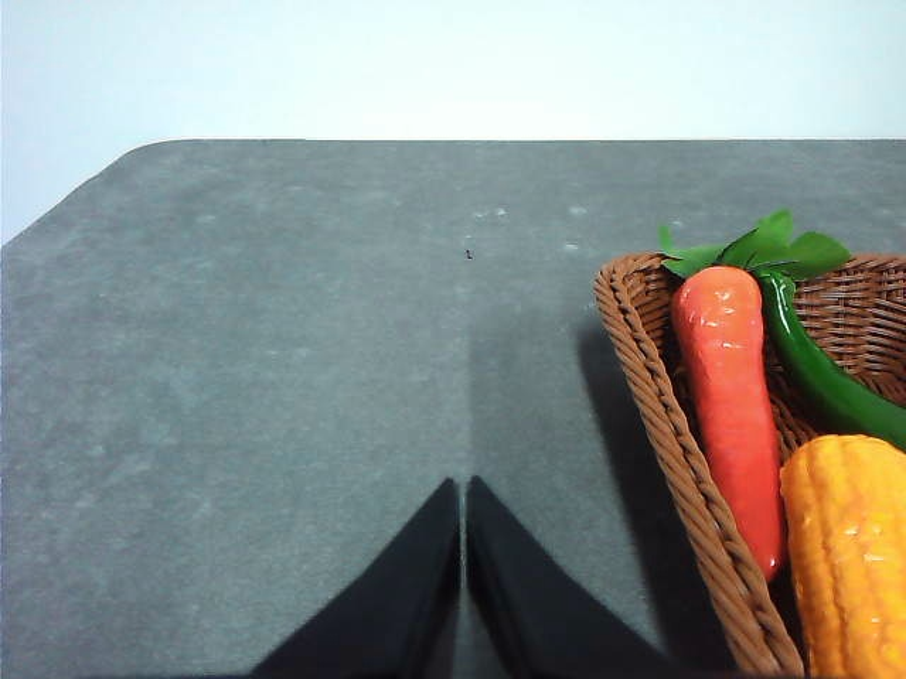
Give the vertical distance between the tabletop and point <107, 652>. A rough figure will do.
around 0.00 metres
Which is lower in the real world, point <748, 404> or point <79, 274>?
point <79, 274>
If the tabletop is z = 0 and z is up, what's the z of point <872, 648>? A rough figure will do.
around 0.05 metres
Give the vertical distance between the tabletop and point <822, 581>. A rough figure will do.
around 0.05 metres
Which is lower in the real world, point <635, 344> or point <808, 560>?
point <808, 560>
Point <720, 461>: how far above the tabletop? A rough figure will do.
around 0.04 metres
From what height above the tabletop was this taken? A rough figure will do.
around 0.21 metres
